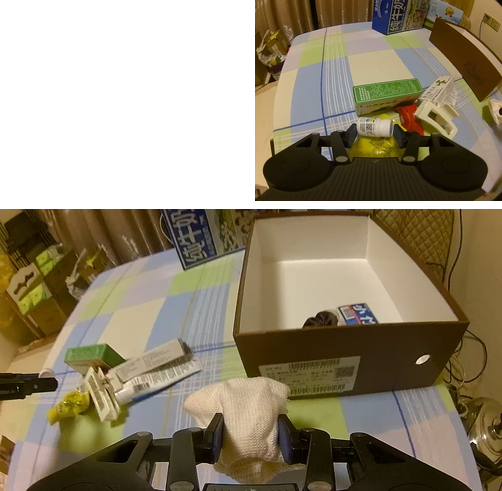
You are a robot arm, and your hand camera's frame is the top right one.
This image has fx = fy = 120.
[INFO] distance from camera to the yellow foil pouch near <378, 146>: 16 cm
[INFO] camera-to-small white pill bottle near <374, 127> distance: 14 cm
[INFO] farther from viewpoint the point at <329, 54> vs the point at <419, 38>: the point at <419, 38>
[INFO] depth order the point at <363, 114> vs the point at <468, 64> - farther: the point at <468, 64>
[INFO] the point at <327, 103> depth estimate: 21 cm
